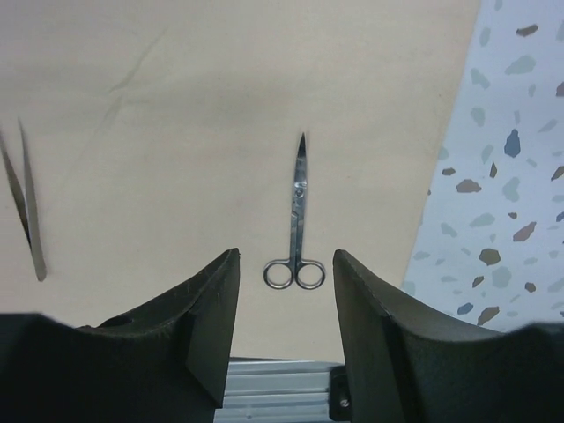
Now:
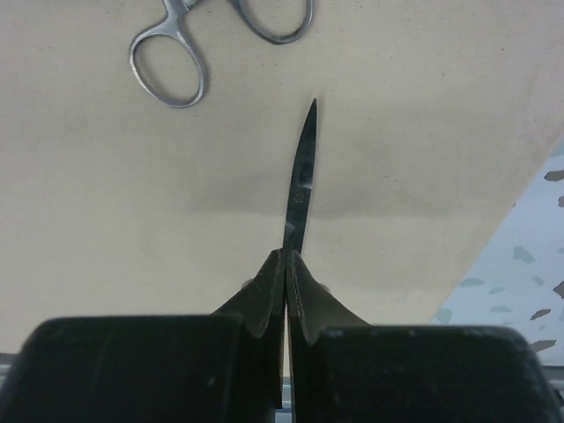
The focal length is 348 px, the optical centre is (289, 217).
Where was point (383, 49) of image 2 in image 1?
[336, 106]
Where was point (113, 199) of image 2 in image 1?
[185, 203]
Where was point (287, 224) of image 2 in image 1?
[293, 214]
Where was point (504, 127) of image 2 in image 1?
[408, 143]
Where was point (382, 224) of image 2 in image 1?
[352, 210]
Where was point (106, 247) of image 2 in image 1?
[174, 240]
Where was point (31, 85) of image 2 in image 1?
[152, 135]
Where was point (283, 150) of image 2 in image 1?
[288, 164]
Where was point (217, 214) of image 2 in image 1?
[249, 210]
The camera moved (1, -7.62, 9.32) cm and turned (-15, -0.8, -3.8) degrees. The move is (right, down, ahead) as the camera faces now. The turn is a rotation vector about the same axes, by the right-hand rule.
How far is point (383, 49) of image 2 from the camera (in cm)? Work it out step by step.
Match in image 1: (336, 106)
Lens distortion: small
Corrected for the turn = (336, 106) rotated by (15, 0.8, 3.8) degrees = (359, -2)
Disparity in y = -2 - 49 = -51 px
Pixels from centre = -2 - 217 = -219 px
Depth = (focal length · move down - pixels from centre · move ahead) / disparity = (348 · (-7.62) - (-219) · 9.32) / (-51) = (-2651.76 - (-2041.08)) / (-51) = -610.68 / (-51) = 12.0 cm
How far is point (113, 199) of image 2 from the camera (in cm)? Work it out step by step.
Match in image 1: (185, 203)
Lens distortion: small
Corrected for the turn = (185, 203) rotated by (15, 0.8, 3.8) degrees = (190, 102)
Disparity in y = 102 - 199 = -97 px
Pixels from centre = 102 - 217 = -115 px
Depth = (focal length · move down - pixels from centre · move ahead) / disparity = (348 · (-7.62) - (-115) · 9.32) / (-97) = (-2651.76 - (-1071.8)) / (-97) = -1579.96 / (-97) = 16.3 cm
